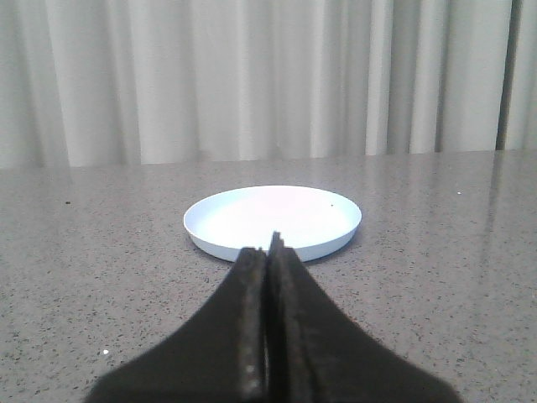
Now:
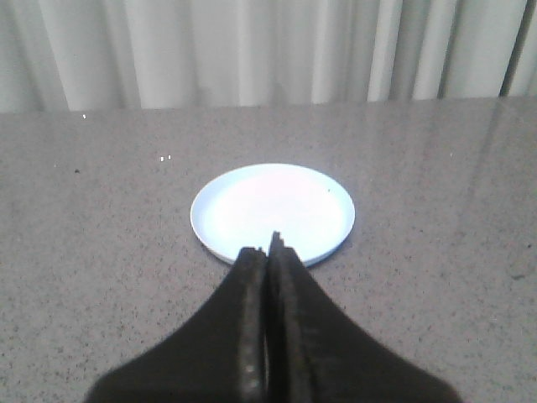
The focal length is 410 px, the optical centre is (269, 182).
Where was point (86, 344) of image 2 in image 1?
[48, 327]
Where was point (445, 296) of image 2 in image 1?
[473, 281]
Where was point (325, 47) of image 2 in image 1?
[322, 102]
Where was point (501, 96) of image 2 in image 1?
[498, 150]
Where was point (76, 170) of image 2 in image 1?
[67, 202]
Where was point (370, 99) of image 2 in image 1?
[368, 154]
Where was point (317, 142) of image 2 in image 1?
[318, 180]
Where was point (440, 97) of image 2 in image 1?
[437, 151]
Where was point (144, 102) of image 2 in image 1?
[145, 158]
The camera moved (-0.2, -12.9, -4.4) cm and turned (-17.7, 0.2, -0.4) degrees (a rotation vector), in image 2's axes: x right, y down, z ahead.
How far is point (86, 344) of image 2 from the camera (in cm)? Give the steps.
In image 1: (48, 327)
Lens distortion: small
Without the rotation = (48, 327) rotated by (17.7, -0.2, 0.4) degrees = (58, 193)
Shift in y = 193 - 344 = -151 px
Pixels from centre = 193 - 182 = 11 px
Depth = (focal length · move down - pixels from centre · move ahead) / shift = (410 · (-12.9) - 11 · (-4.4)) / (-151) = (-5289 - (-48.4)) / (-151) = -5240.6 / (-151) = 34.7 cm
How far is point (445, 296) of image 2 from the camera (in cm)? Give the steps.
In image 1: (473, 281)
Lens distortion: small
Without the rotation = (473, 281) rotated by (17.7, -0.2, 0.4) degrees = (466, 154)
Shift in y = 154 - 296 = -142 px
Pixels from centre = 154 - 182 = -28 px
Depth = (focal length · move down - pixels from centre · move ahead) / shift = (410 · (-12.9) - (-28) · (-4.4)) / (-142) = (-5289 - 123.2) / (-142) = -5412.2 / (-142) = 38.1 cm
